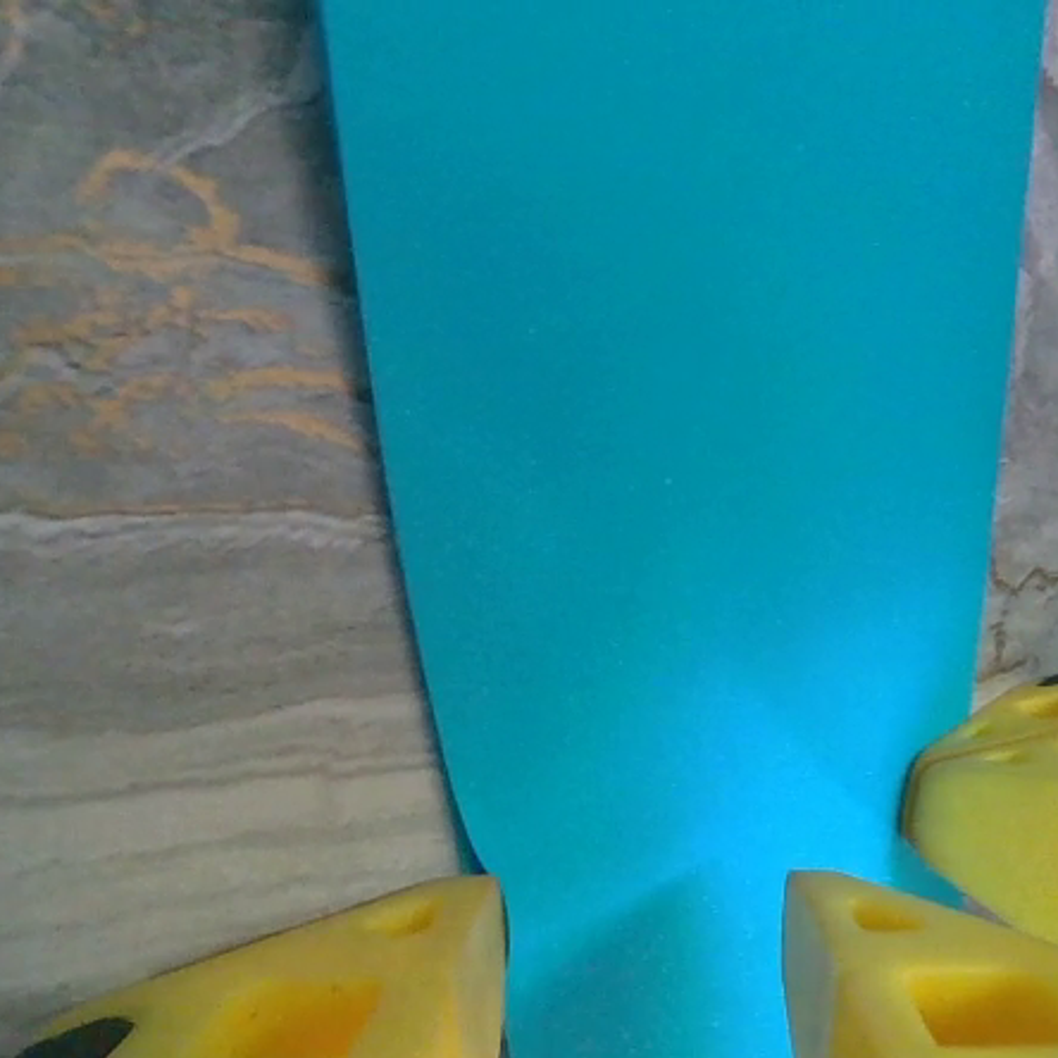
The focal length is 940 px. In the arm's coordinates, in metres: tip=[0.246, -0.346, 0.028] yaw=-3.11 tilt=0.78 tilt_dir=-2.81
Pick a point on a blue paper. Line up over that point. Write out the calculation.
Blue paper: pixel (687, 251)
Going straight down, the gripper lands at: (567, 879)
Error right in the image ≈ 0.014 m
Error up in the image ≈ 0.066 m
Image right, in the arm's axes = (cos(yaw), sin(yaw)) = (cos(-3.11), sin(-3.11)) = (-1.000, -0.032)
Image up, in the arm's axes = (-sin(yaw), cos(yaw)) = (0.032, -1.000)
Move = error right × image right + error up × image up = 0.014 × (-1.000, -0.032) + 0.066 × (0.032, -1.000) = (-0.012, -0.066) m
Target = tip + move = (0.246, -0.346) + (-0.012, -0.066) = (0.234, -0.412) m
Length of the move = √((-0.012)² + (-0.066)²) = 0.067 m
Lined up before moving (within 0.02 m)? 0.067 ≥ 0.02, so no
